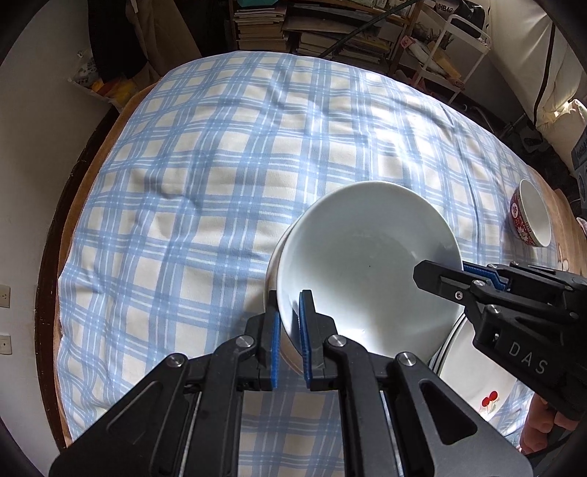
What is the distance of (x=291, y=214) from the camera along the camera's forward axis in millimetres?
198

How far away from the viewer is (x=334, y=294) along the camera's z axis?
0.142 m

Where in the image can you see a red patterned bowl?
[531, 217]

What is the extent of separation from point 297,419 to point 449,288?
0.571ft

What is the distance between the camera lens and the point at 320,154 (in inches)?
8.68

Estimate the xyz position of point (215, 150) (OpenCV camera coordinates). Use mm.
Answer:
(-78, -92, 215)

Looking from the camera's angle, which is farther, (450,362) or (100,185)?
(100,185)

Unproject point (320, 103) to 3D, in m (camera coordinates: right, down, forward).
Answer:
(0.039, -0.177, 0.257)

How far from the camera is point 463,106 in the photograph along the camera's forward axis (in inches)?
35.24

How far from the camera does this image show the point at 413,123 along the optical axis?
257 mm

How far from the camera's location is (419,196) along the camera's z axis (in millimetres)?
116

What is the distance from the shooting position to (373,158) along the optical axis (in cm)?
22.5

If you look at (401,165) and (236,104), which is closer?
(401,165)

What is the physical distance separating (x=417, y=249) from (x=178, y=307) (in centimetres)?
19.5

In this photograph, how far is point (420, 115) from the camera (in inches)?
10.41

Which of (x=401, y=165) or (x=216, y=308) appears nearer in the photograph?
(x=216, y=308)

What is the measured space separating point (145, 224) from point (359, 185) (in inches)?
8.18

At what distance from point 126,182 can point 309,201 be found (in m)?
0.219
